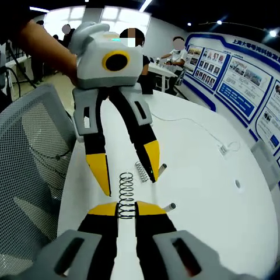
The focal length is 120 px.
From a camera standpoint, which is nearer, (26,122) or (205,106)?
(26,122)

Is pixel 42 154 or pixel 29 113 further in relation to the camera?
pixel 42 154

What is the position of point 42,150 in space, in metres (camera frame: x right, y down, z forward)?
(-0.217, 0.023, 0.212)

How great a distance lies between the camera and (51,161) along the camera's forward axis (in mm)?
238

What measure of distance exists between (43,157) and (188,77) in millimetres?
4232

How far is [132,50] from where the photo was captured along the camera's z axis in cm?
9.9

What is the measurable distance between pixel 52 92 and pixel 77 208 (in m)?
0.254

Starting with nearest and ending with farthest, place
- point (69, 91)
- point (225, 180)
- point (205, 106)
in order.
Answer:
1. point (225, 180)
2. point (69, 91)
3. point (205, 106)

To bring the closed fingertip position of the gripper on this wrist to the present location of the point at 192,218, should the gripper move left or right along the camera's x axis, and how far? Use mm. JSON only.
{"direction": "right", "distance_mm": 141}

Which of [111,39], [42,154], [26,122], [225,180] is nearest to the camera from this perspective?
[111,39]

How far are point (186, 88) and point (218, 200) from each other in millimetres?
3964

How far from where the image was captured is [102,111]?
0.426 meters

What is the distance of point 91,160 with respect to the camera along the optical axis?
11.9 centimetres

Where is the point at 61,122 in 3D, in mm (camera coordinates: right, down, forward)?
(-196, -46, 265)

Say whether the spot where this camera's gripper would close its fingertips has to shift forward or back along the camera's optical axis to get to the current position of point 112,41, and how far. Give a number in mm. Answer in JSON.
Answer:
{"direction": "back", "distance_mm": 35}

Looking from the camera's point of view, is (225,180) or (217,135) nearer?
(225,180)

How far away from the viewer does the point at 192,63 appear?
3127mm

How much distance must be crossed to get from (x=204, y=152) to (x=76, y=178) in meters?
0.448

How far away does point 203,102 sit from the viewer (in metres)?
2.797

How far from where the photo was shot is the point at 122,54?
9.8cm

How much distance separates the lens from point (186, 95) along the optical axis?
3.562 meters

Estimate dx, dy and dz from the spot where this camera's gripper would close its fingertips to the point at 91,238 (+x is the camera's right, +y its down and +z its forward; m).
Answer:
(-0.015, -0.015, -0.078)

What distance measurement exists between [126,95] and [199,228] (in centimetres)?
32.1

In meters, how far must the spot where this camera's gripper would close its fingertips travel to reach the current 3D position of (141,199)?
0.130

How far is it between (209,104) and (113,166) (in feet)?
10.067

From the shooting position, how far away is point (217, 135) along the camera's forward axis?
1.979ft

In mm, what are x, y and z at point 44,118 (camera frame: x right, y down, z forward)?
(-211, -50, 209)
